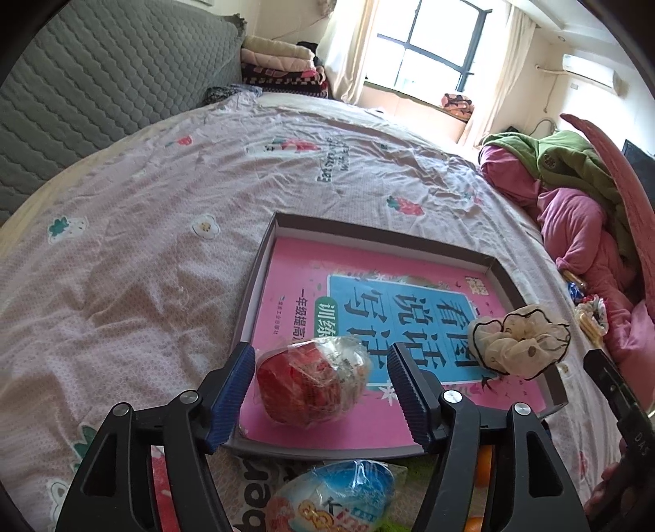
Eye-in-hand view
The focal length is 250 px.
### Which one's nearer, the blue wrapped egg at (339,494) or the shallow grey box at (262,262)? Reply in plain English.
Of the shallow grey box at (262,262) and the blue wrapped egg at (339,494), the one nearer the lens is the blue wrapped egg.

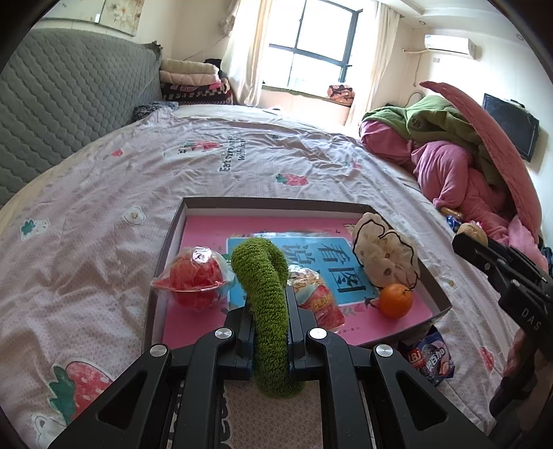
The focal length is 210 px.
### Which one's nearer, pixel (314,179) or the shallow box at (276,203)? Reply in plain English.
Of the shallow box at (276,203) and pixel (314,179), the one nearer the lens is the shallow box at (276,203).

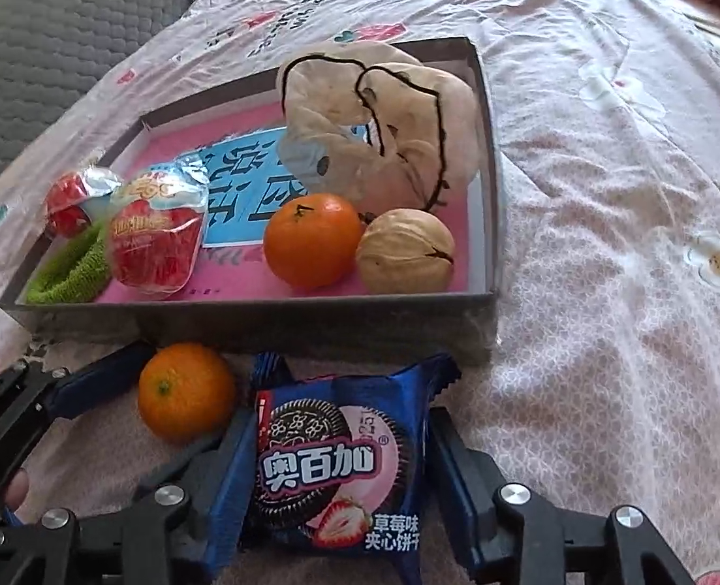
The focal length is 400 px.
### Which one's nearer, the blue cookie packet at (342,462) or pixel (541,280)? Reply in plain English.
Of pixel (541,280) and the blue cookie packet at (342,462), the one nearer the lens is the blue cookie packet at (342,462).

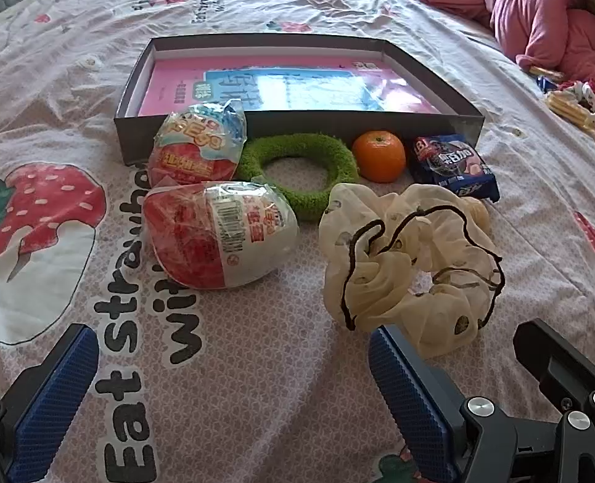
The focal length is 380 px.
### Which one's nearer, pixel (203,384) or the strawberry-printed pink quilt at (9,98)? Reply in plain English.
Of the strawberry-printed pink quilt at (9,98) and pixel (203,384), the one nearer the lens is pixel (203,384).

